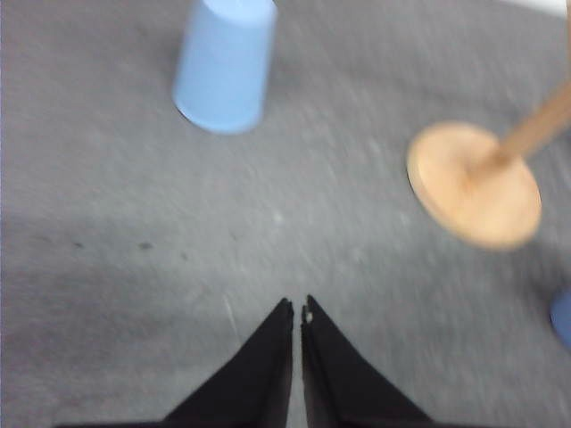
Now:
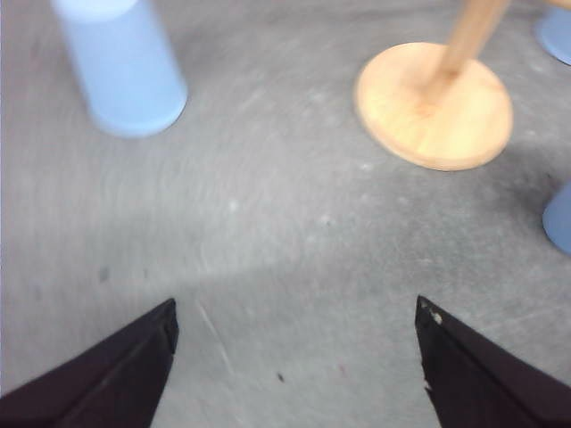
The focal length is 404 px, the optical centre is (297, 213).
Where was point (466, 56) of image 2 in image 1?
[519, 151]
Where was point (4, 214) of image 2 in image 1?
[69, 163]
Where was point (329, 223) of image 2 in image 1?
[361, 259]
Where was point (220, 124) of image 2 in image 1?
[283, 144]
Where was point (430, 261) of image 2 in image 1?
[445, 319]
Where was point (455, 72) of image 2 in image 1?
[502, 163]
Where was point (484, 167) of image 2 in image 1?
[507, 251]
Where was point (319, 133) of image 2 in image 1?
[369, 178]
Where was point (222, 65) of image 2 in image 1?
[296, 95]
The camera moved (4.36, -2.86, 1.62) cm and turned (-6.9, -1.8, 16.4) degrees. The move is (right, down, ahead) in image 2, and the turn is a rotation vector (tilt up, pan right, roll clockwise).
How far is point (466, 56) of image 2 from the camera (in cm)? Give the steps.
Same point in image 1: (519, 151)
Lens distortion: small
Without the rotation = (519, 151) rotated by (6.9, 1.8, -16.4) degrees = (509, 33)
Disparity in x = 509 - 466 = 43 px
Pixels from centre = 509 - 297 = 212 px
Depth = (focal length · move right - pixels from centre · move ahead) / disparity = (404 · 4.36 - 212 · 1.62) / 43 = (1761.44 - 343.44) / 43 = 1418 / 43 = 33.0 cm
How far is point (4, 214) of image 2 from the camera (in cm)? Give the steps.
Same point in image 1: (69, 163)
Lens distortion: small
Without the rotation = (69, 163) rotated by (6.9, 1.8, -16.4) degrees = (71, 180)
Disparity in x = 71 - 4 = 67 px
Pixels from centre = 71 - 297 = -226 px
Depth = (focal length · move right - pixels from centre · move ahead) / disparity = (404 · 4.36 - (-226) · 1.62) / 67 = (1761.44 - (-366.12)) / 67 = 2127.56 / 67 = 31.8 cm
